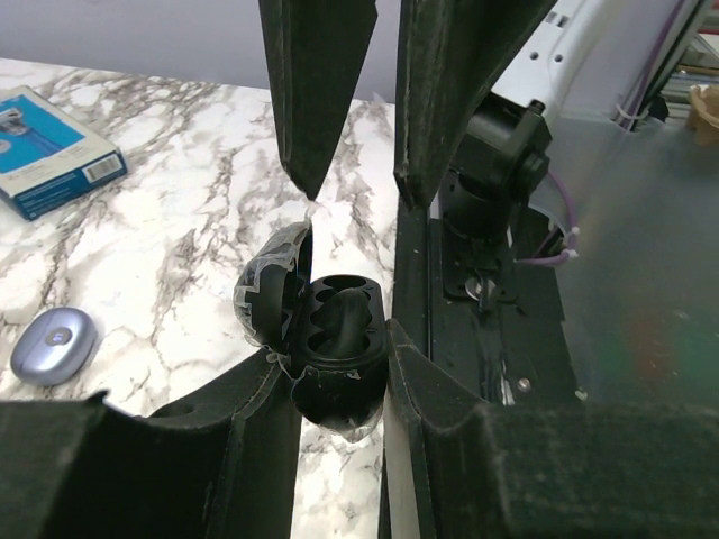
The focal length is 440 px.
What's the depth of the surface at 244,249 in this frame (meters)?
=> Its depth is about 0.434 meters.
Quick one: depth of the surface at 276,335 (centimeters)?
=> It's about 9.8 centimeters away.
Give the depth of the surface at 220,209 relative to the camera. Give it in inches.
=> About 18.5 inches from the camera.
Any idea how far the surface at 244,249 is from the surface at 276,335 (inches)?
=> Close to 13.9 inches.
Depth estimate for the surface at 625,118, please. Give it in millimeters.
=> The depth is 637 millimeters.
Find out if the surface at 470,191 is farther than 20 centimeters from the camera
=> Yes.
